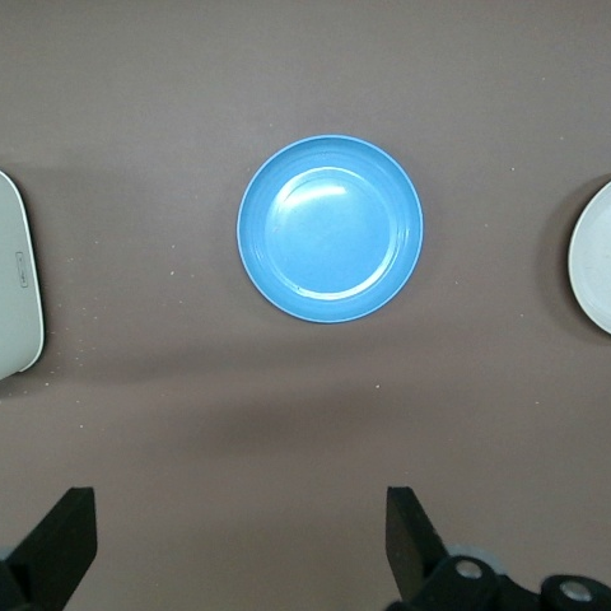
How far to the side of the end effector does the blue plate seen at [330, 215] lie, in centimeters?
7.1 cm right
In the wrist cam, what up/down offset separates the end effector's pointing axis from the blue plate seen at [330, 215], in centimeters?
13.3 cm up
